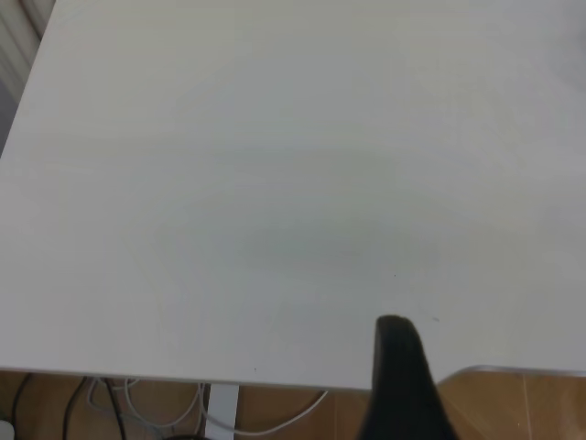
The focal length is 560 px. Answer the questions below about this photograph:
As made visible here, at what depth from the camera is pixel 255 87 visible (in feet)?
1.75

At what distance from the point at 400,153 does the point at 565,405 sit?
91.5 centimetres

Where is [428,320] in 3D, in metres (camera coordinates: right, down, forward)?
(0.101, 0.073, 0.436)

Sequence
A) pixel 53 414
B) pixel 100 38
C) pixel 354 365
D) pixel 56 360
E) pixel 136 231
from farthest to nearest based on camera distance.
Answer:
pixel 53 414 > pixel 100 38 > pixel 136 231 > pixel 56 360 > pixel 354 365

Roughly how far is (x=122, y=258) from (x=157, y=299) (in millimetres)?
48

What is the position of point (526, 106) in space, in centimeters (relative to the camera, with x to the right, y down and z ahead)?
(20.9, -11.0, 51.9)

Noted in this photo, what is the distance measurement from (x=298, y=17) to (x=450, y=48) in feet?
0.50

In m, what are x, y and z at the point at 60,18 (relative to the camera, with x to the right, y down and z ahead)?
(-0.242, -0.211, 0.575)

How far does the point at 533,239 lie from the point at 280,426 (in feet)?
2.74

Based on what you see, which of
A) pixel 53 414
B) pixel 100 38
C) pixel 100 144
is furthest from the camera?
pixel 53 414

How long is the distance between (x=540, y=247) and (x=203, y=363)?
284 mm

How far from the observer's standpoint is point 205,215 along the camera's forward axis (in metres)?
0.48

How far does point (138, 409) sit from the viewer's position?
124.0cm

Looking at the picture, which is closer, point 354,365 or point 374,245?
point 354,365

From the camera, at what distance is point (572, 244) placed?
1.513ft

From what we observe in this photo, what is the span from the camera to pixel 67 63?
0.55 meters

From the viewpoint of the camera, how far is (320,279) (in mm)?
452

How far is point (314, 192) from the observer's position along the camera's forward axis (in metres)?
0.48

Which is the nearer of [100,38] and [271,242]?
[271,242]

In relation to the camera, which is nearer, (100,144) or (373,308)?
(373,308)

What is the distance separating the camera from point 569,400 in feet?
3.84

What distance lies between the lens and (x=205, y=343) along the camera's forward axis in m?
0.43

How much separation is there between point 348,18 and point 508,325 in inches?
13.17
